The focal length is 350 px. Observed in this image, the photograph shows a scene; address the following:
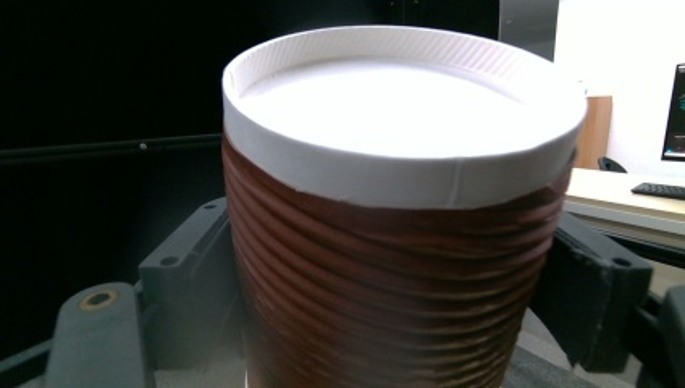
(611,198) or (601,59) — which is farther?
(601,59)

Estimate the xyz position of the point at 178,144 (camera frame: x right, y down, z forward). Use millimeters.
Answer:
(-533, -159, 1142)

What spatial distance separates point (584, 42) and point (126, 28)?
4023mm

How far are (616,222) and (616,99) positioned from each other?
2.880m

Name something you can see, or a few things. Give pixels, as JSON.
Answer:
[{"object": "cup", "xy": [396, 243]}]

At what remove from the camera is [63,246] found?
3.475ft

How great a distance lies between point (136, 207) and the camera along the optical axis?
3.696 ft

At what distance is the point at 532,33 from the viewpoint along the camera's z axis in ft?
12.198

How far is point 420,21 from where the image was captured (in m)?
1.159

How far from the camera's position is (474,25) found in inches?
46.64

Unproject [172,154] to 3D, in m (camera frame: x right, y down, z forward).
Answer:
(-0.554, -0.127, 1.142)

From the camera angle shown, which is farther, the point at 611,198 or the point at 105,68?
the point at 611,198

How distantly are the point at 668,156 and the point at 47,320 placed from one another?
2247 millimetres

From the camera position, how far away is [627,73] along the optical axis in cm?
320.1

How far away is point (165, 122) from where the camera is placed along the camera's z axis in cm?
111.4

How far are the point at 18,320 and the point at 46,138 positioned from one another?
0.570m

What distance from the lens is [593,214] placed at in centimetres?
122.4

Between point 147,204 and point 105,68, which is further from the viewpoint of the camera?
point 147,204
